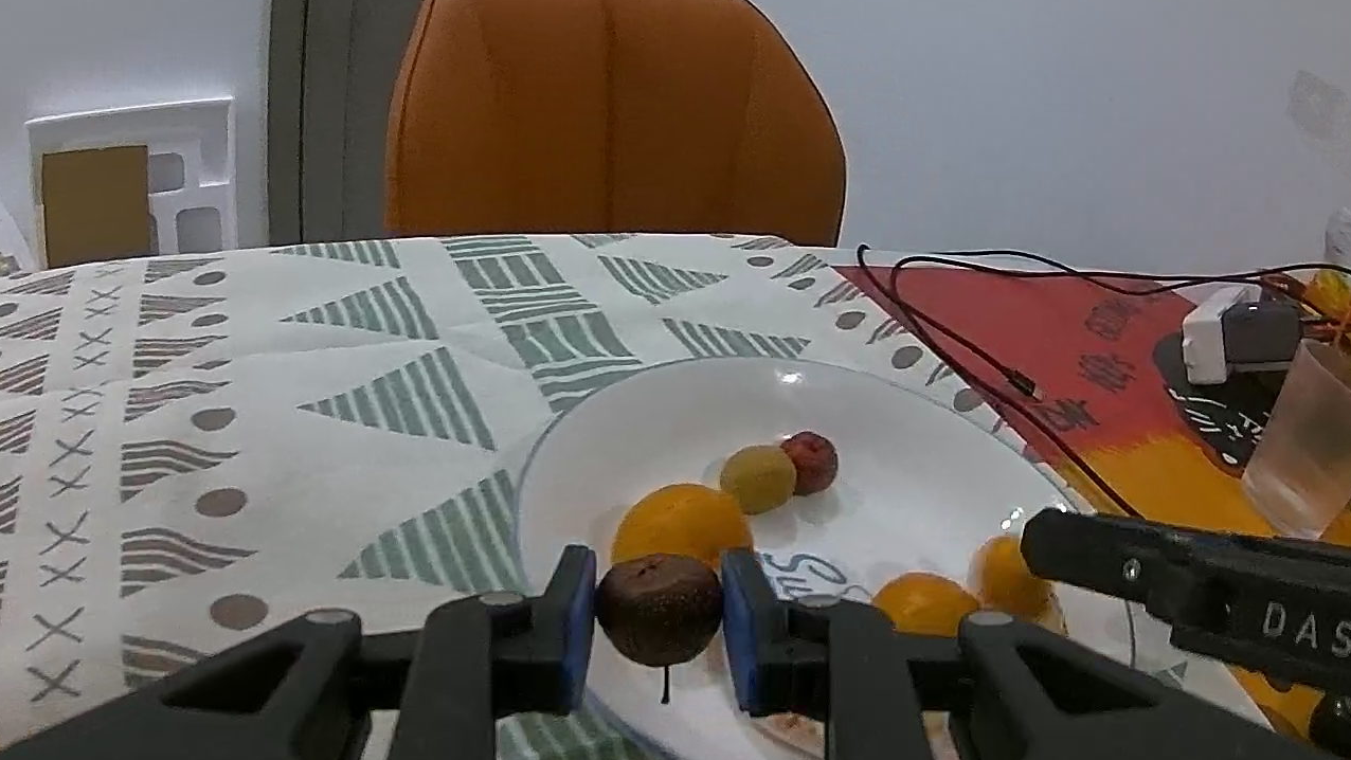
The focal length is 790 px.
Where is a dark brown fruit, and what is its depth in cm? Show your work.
Pixel: (656, 605)
Edge pixels: (658, 554), (658, 666)
Size in the image = 666 - 554 = 112 px
Real size ≈ 2.0 cm
Depth = focal length · real size / size in the image = 790 · 2.0 / 112 = 14.1 cm
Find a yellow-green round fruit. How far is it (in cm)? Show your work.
Pixel: (756, 476)
Edge pixels: (736, 452), (785, 503)
Size in the image = √((785 - 736)² + (503 - 452)²) = 71 px
Real size ≈ 2.7 cm
Depth = focal length · real size / size in the image = 790 · 2.7 / 71 = 30.0 cm
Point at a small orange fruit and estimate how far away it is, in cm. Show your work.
Pixel: (680, 520)
Edge pixels: (621, 522), (749, 528)
Size in the image = √((749 - 621)² + (528 - 522)²) = 128 px
Real size ≈ 3.9 cm
Depth = focal length · real size / size in the image = 790 · 3.9 / 128 = 24.1 cm
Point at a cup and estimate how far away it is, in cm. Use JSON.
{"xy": [1333, 423], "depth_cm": 32.4}
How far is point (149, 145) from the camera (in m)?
1.29
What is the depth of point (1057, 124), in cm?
87.5
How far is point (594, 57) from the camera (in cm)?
71.4
